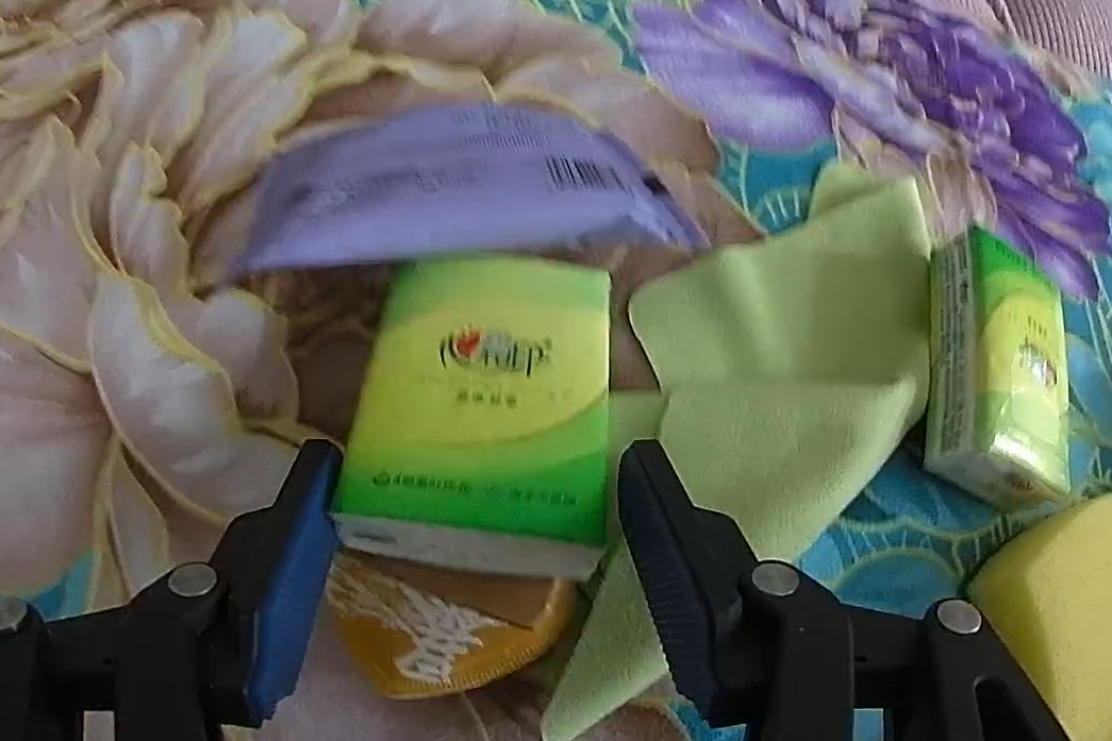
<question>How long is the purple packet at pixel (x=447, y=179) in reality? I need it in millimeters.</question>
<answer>Approximately 93 mm.</answer>
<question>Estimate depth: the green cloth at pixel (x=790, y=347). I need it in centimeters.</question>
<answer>Its depth is about 14.6 cm.</answer>
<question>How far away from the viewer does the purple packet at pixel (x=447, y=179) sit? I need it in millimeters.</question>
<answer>It's 136 mm away.</answer>
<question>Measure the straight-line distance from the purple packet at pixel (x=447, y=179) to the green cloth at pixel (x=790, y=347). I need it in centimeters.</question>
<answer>Somewhere around 9.1 cm.</answer>
